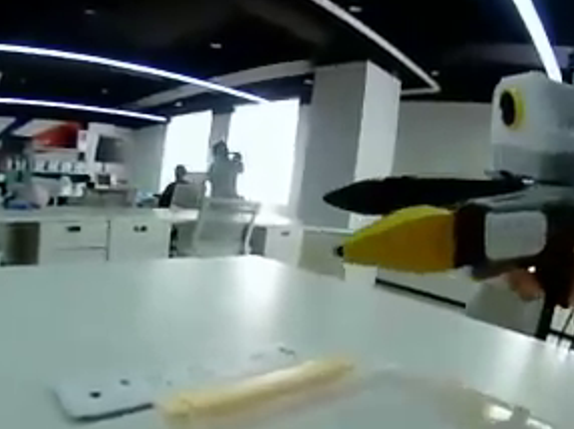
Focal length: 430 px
| the point at (161, 393) depth from viewpoint | 31 centimetres |
| the point at (546, 155) observed depth | 20 centimetres |
| the point at (95, 321) camera depth | 47 centimetres |
| the point at (552, 31) camera depth | 293 centimetres |
| sensor-to-point at (382, 115) distance | 488 centimetres |
| viewer distance to the point at (310, 343) | 50 centimetres |
